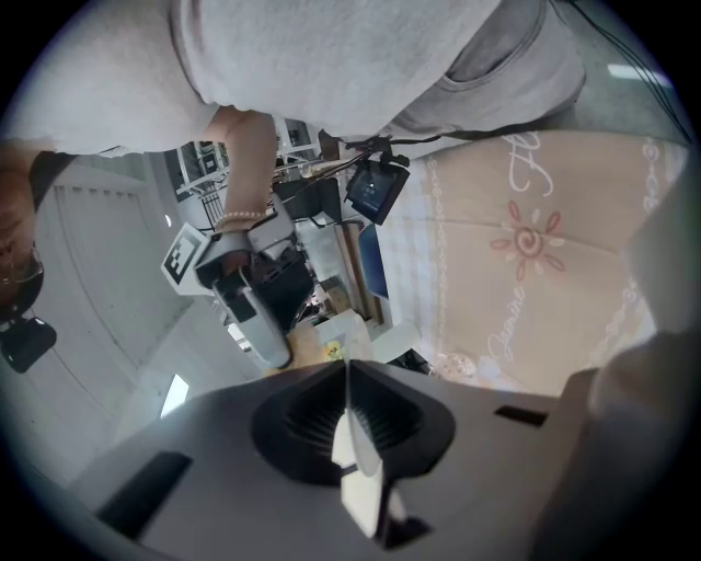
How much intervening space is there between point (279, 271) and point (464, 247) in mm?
334

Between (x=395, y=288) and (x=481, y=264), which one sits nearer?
(x=481, y=264)

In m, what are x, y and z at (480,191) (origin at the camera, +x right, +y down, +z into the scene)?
(0.222, -0.149, 0.214)

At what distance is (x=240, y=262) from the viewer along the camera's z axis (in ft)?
0.507

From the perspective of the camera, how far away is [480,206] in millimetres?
225

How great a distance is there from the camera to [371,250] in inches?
30.24

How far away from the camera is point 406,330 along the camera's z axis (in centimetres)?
55.3

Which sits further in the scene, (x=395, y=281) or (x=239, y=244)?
(x=395, y=281)

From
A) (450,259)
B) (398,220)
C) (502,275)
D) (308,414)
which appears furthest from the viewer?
(398,220)

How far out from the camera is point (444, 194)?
0.281 metres

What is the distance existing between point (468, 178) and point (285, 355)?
374mm

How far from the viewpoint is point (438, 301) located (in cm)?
41.1

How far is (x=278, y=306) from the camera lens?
19.4 cm

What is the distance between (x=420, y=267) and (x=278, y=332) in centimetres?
40.0

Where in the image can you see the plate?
[353, 444]

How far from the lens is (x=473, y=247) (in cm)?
26.8

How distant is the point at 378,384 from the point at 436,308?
43.7cm

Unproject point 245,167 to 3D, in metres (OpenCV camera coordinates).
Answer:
(-0.126, -0.140, 0.162)
